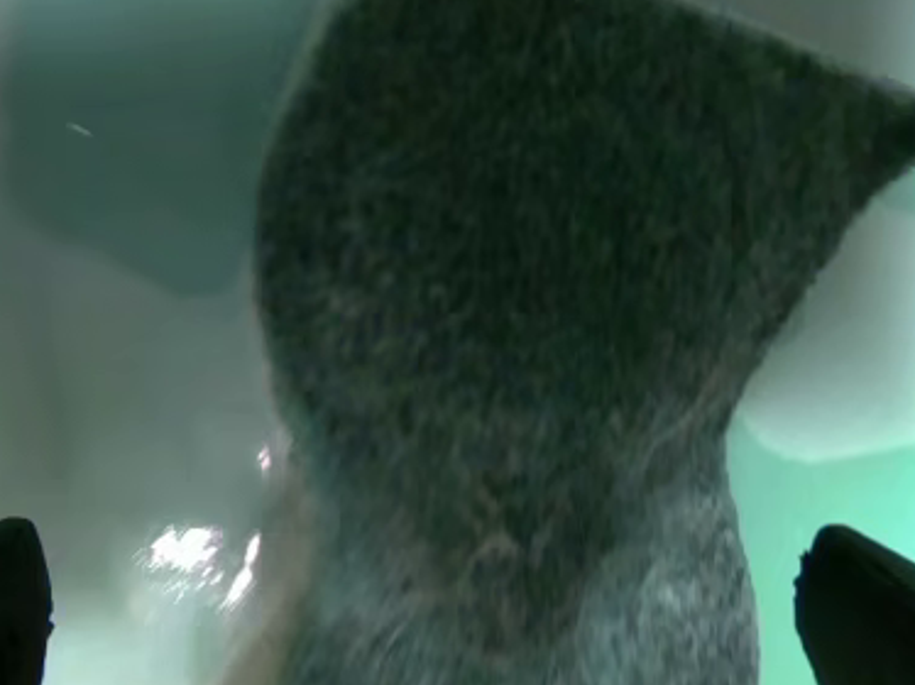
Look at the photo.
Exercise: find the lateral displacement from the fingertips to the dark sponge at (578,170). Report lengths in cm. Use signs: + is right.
+1.7
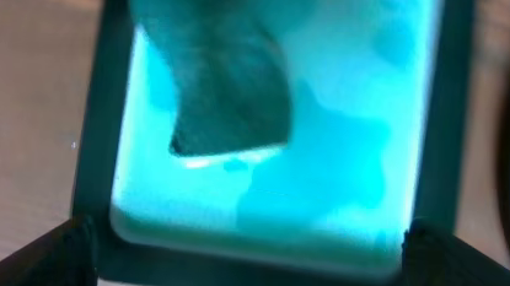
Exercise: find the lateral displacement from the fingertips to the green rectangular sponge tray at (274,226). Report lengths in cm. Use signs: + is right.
+1.4
